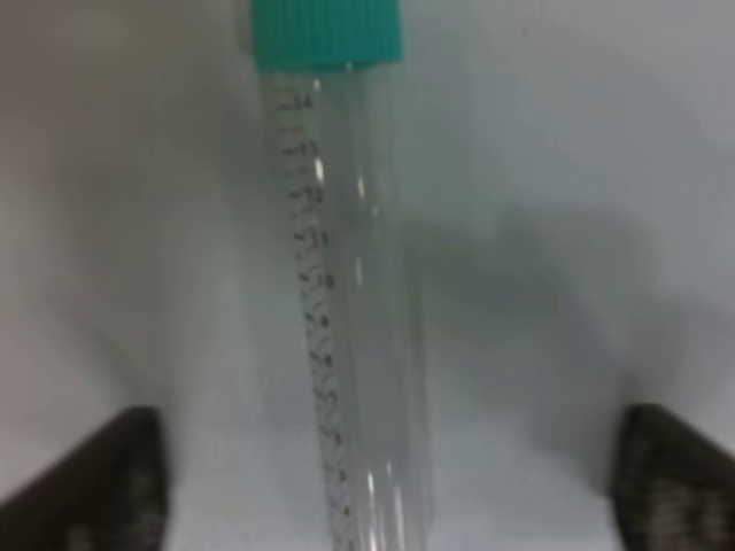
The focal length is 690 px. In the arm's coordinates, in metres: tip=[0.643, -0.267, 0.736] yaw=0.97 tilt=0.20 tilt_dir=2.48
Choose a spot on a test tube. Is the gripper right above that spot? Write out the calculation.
Test tube: pixel (356, 288)
Spot straight below the gripper: (389, 435)
Error right in the image ≈ -0.006 m
Error up in the image ≈ 0.027 m
Image right, in the arm's axes = (cos(yaw), sin(yaw)) = (cos(0.97), sin(0.97)) = (0.565, 0.825)
Image up, in the arm's axes = (-sin(yaw), cos(yaw)) = (-0.825, 0.565)
Move = error right × image right + error up × image up = -0.006 × (0.565, 0.825) + 0.027 × (-0.825, 0.565) = (-0.026, 0.010) m
New position = tip + move = (0.643, -0.267) + (-0.026, 0.010) = (0.617, -0.257) m
Length of the move = √((-0.026)² + 0.010²) = 0.028 m
Lined up (within 0.02 m)? 0.028 ≥ 0.02, so no
